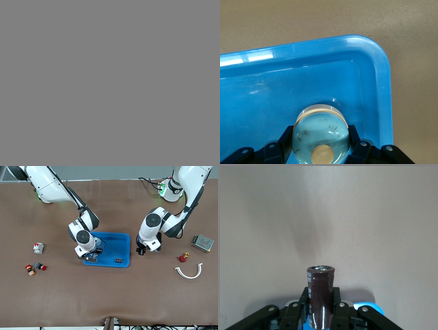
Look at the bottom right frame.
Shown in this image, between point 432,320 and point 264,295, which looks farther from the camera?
point 432,320

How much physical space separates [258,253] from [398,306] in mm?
300

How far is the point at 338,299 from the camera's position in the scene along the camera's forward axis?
13.1 cm

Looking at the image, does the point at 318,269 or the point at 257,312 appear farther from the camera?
the point at 318,269

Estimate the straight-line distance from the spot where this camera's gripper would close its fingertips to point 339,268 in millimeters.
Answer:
98

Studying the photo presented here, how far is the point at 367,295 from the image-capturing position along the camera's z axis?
0.27 m

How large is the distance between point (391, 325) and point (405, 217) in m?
0.22

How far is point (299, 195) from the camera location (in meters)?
0.23

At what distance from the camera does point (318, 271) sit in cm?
12.8

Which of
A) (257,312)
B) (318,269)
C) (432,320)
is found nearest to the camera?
(257,312)

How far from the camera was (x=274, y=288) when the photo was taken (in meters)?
0.25

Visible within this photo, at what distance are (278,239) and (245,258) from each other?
0.234 feet

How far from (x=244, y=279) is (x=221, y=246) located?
0.07 m

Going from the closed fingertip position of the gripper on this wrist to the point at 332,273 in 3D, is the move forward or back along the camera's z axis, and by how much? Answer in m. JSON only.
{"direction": "back", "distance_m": 0.029}

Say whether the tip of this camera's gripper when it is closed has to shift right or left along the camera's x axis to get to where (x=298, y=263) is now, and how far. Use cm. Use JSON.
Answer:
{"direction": "left", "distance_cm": 4.9}

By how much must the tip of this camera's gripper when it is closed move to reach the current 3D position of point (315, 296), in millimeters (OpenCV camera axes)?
(-4, -16, -35)

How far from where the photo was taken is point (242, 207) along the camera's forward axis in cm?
22.8

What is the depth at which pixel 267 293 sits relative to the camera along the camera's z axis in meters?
0.25

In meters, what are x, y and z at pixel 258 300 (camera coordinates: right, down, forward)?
(-0.139, 0.098, 0.255)

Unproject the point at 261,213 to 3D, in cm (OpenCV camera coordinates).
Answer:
(-12.1, -6.2, 23.2)

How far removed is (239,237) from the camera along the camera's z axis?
0.23 meters

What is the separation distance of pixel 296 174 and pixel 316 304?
21.2 cm

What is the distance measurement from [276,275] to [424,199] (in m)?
0.31

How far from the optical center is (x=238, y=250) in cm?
23.8

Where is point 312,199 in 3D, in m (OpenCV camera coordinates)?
(-0.031, -0.087, 0.233)

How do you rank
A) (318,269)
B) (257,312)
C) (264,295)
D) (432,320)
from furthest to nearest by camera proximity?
(432,320) > (264,295) > (318,269) > (257,312)

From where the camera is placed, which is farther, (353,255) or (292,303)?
(353,255)
